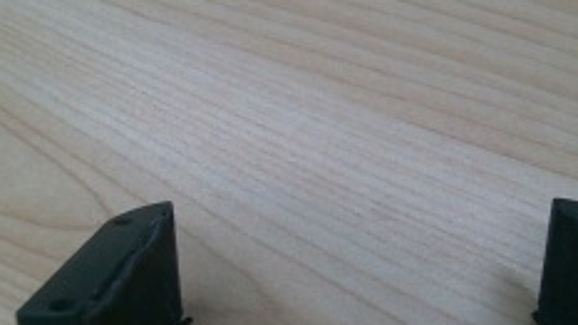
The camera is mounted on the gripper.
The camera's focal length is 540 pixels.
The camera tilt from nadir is 33 degrees.
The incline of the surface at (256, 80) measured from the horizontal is 0 degrees.
